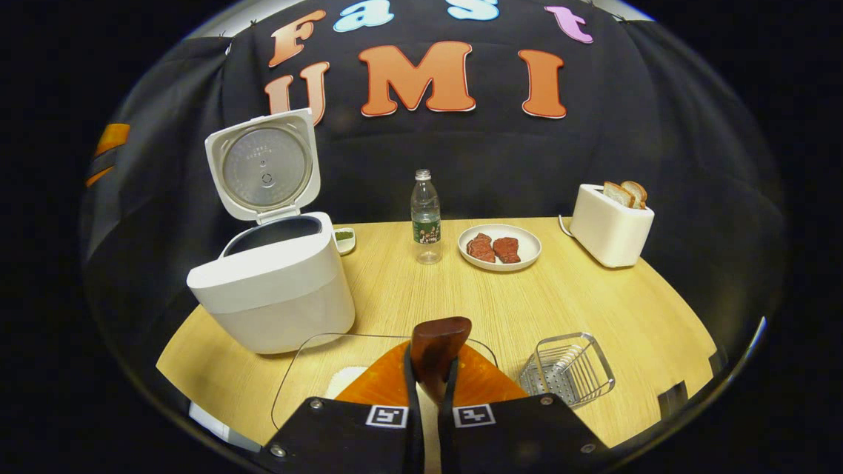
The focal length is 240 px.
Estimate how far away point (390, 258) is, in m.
0.557
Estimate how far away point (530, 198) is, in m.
0.761
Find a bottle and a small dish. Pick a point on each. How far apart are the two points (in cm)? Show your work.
Bottle: at (424, 201), depth ≈ 46.3 cm
Small dish: at (496, 229), depth ≈ 62.5 cm
Difference in the image plane ≈ 20.1 cm
Depth difference = 62.5 − 46.3 = 16.2 cm
Total distance = √(difference in the image plane² + depth difference²) = √(20.1² + 16.2²) = 25.8 cm
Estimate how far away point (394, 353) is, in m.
0.112
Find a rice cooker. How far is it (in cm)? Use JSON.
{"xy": [269, 289], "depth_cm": 22.3}
